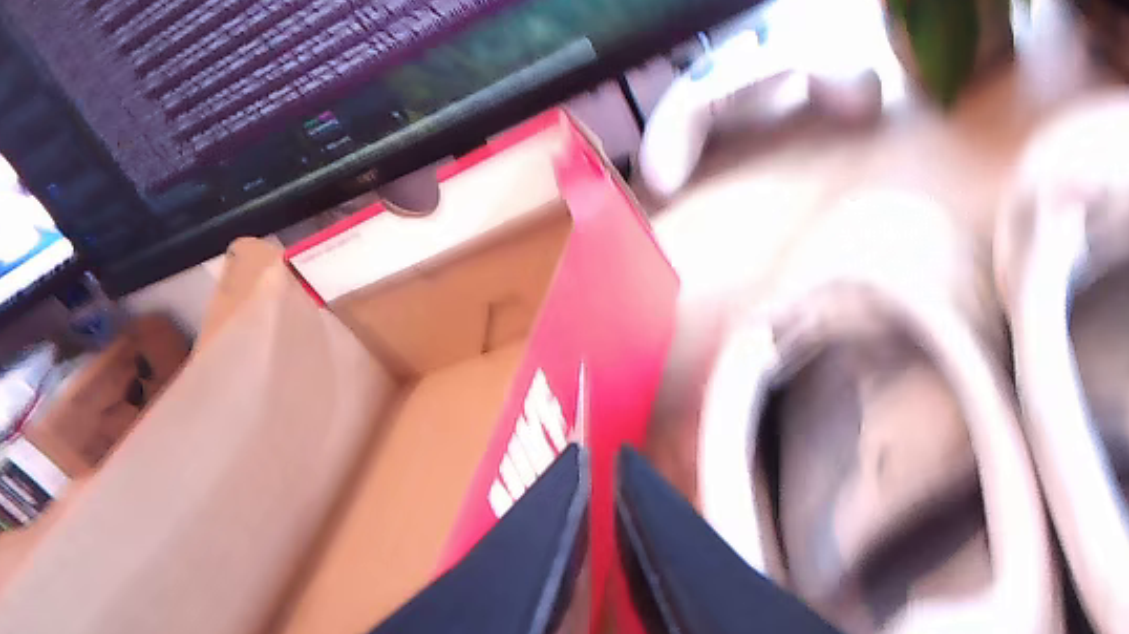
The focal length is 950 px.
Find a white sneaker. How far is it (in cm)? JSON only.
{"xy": [867, 471], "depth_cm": 27.8}
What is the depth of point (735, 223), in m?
0.539
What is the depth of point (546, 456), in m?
0.346
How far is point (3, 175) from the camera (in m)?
0.756
